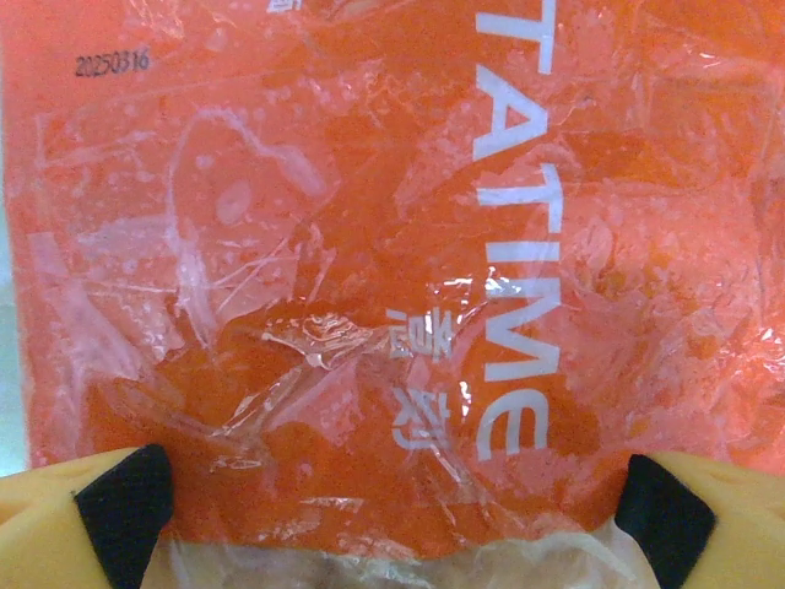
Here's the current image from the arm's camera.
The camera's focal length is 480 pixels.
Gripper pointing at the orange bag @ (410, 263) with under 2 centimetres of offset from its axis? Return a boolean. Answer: False
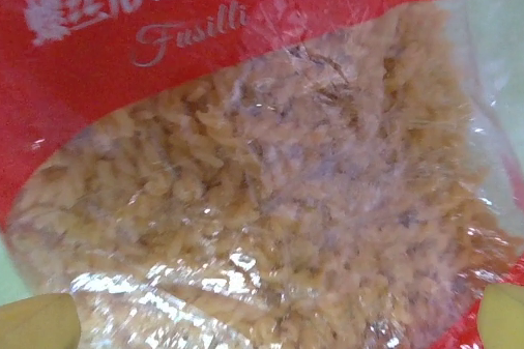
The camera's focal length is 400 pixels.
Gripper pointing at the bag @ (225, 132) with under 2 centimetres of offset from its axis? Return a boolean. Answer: False
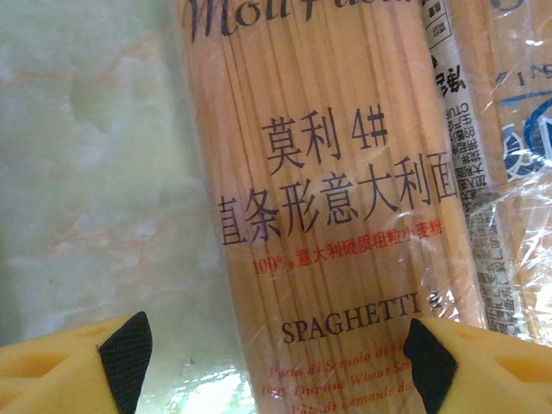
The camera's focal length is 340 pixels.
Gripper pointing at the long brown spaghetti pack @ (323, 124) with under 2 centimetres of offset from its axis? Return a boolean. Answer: False
